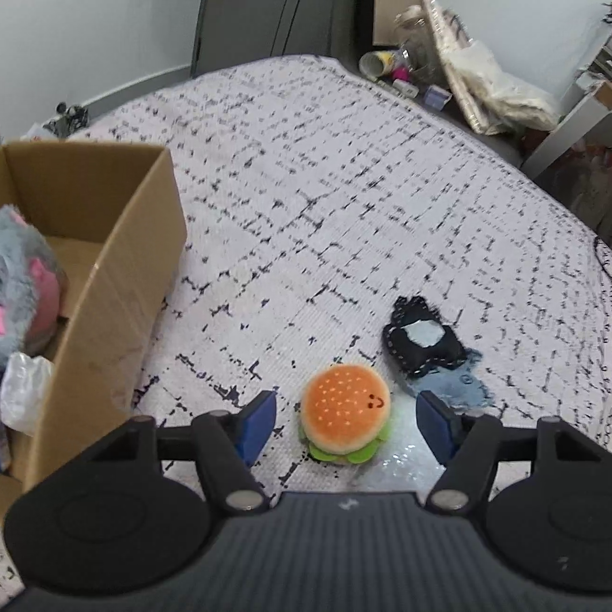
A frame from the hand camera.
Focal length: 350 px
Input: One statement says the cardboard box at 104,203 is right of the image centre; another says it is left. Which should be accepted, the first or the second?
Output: the second
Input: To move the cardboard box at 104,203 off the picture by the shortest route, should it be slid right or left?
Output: left
